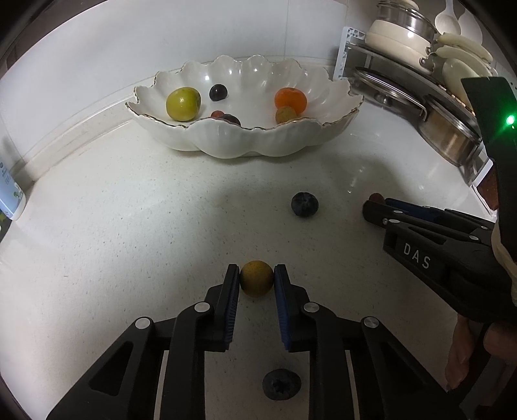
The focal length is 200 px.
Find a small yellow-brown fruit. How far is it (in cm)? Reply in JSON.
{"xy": [256, 283], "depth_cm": 11.3}
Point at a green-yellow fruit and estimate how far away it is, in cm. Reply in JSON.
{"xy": [183, 104], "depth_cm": 20.4}
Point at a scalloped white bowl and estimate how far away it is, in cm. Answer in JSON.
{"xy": [226, 142], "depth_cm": 14.0}
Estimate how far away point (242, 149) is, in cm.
15.5
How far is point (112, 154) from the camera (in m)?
0.214
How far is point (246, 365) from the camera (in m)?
0.100
